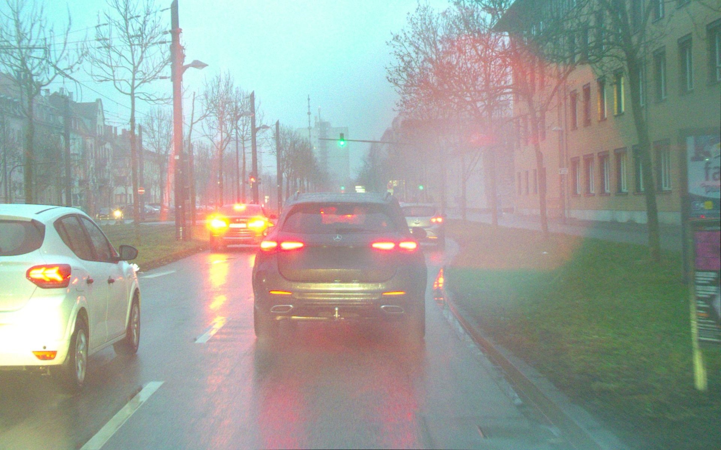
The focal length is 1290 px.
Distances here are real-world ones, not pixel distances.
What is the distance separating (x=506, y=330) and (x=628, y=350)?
2323 mm

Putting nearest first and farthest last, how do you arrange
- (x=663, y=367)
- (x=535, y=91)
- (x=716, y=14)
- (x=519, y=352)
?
(x=716, y=14)
(x=663, y=367)
(x=519, y=352)
(x=535, y=91)

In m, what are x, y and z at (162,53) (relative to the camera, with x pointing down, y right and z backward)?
(-4.97, -5.87, -38.56)

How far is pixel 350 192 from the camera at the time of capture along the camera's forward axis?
1290 cm

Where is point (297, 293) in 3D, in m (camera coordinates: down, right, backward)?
(0.73, -0.61, -12.90)

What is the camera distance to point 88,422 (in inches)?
356

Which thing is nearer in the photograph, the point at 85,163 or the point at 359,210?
the point at 85,163

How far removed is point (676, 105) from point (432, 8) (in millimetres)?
41879

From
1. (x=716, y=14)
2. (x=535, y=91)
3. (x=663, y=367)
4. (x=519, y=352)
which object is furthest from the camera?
(x=535, y=91)

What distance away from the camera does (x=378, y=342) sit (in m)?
12.8

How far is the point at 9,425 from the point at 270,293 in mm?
4347

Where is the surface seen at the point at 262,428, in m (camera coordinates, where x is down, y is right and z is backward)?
(2.04, -0.94, -12.69)

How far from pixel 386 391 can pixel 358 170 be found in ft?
7.25

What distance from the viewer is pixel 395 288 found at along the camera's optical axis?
1285cm

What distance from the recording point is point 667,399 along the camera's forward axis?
8827mm

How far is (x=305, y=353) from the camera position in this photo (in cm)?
1285

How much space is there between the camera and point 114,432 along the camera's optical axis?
9030 millimetres

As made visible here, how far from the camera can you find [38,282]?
29.8 feet

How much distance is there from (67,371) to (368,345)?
173 inches

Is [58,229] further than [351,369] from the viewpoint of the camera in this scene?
No

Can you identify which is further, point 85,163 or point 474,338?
point 474,338

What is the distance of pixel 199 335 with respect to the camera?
41.8 feet

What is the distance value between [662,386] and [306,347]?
4391 millimetres
